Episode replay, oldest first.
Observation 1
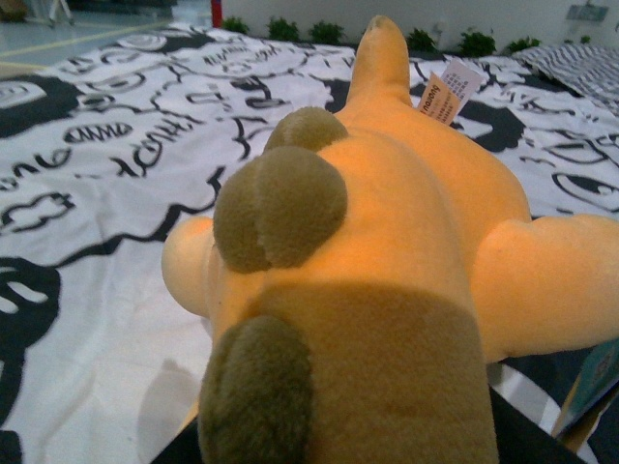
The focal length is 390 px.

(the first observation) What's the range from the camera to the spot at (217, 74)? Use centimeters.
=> 79.9 cm
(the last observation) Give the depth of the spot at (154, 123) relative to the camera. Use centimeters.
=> 54.8 cm
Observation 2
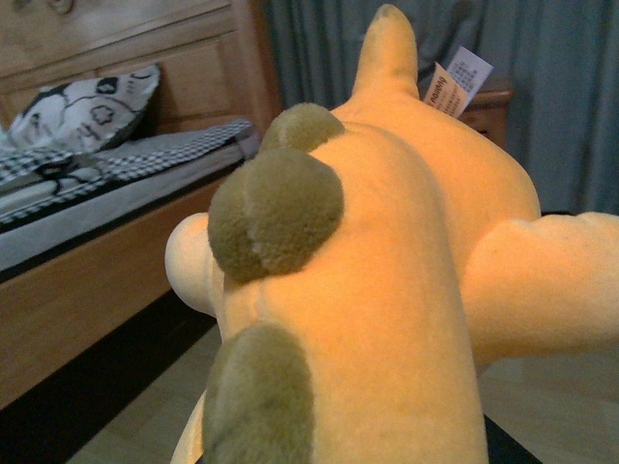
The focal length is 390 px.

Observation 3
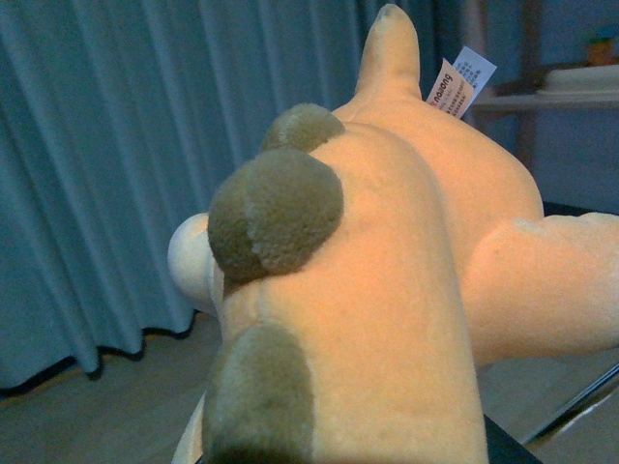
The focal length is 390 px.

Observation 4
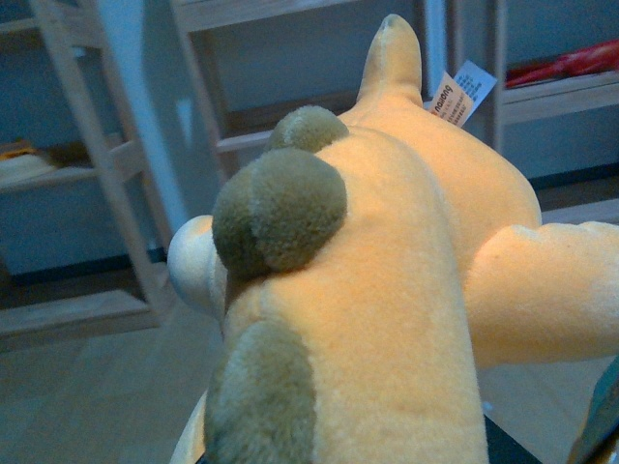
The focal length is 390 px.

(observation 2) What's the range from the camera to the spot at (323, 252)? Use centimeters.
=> 6.3 cm
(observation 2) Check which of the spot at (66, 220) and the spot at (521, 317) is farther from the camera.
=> the spot at (66, 220)
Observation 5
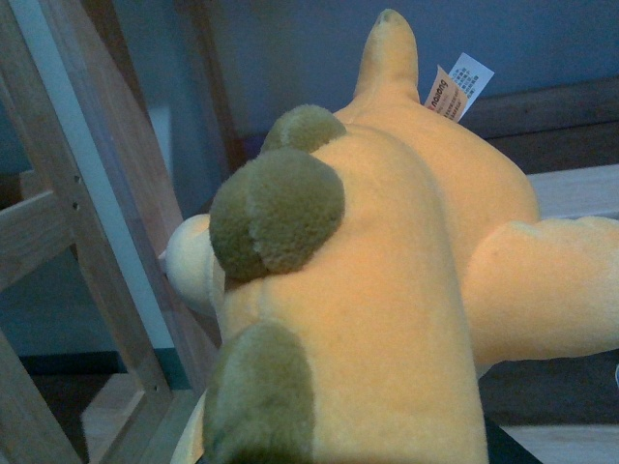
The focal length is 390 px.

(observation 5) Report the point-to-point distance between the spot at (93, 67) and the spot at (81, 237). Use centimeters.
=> 42.0 cm
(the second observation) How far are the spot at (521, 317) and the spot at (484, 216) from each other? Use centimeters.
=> 2.9 cm
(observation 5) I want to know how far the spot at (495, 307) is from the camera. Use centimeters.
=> 10.5 cm
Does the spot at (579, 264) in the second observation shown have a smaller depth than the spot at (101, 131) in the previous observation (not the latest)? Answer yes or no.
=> yes
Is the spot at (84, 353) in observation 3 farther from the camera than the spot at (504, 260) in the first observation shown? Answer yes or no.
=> yes
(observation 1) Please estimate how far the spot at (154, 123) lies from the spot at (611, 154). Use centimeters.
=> 63.9 cm
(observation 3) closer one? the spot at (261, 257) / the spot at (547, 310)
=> the spot at (261, 257)
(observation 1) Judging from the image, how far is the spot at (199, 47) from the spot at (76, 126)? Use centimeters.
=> 61.1 cm
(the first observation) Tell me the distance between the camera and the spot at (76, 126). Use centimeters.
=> 52.2 cm
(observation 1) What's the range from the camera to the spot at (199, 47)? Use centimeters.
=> 101.8 cm
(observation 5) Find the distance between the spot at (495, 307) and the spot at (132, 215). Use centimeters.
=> 31.9 cm
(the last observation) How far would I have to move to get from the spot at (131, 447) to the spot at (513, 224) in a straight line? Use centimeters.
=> 83.5 cm
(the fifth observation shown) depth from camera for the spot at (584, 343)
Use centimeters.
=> 10.7 cm
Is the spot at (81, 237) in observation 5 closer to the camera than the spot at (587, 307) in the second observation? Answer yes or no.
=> no
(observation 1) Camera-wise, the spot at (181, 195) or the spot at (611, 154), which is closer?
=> the spot at (181, 195)
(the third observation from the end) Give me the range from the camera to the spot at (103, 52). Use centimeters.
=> 81.8 cm
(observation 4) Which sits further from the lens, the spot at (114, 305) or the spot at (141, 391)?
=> the spot at (114, 305)
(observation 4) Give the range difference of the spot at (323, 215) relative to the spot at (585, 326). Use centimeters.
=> -4.3 cm
